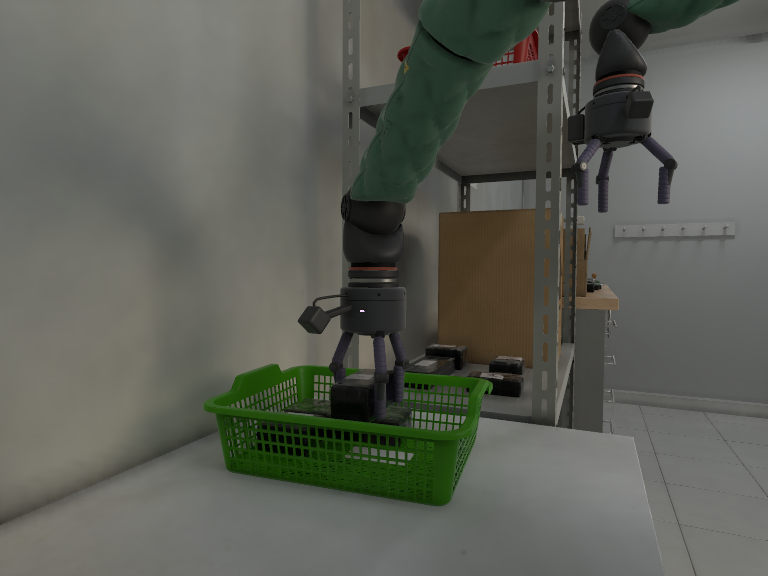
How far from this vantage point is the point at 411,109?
44.8cm

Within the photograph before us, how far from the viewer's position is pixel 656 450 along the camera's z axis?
2.688m

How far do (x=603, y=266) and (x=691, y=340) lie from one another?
78.9 cm

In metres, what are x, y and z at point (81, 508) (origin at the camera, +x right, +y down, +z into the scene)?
(-0.323, 0.235, 0.513)

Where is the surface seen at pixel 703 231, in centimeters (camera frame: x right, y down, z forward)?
(224.6, -39.7, 338.1)

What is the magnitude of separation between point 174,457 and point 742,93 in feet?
13.433

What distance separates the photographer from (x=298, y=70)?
0.949 metres

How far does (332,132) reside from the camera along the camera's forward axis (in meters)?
1.076

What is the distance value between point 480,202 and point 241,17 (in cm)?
183.3

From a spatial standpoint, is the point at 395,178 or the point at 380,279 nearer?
the point at 395,178

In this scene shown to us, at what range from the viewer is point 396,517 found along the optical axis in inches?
19.61

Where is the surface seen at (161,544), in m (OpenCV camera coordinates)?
(-0.207, 0.239, 0.447)

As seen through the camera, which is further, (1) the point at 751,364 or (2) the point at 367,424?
(1) the point at 751,364

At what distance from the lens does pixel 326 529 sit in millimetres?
474

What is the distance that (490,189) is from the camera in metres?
2.703

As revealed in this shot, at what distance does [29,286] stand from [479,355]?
3.245 ft

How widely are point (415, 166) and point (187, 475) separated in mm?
463

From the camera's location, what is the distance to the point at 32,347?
509 mm

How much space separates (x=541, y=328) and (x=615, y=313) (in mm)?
3209

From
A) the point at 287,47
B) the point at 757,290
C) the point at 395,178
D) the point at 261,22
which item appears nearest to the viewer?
the point at 395,178

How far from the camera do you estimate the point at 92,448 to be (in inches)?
22.54

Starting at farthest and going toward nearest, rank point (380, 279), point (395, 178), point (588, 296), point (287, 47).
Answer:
point (588, 296), point (287, 47), point (380, 279), point (395, 178)
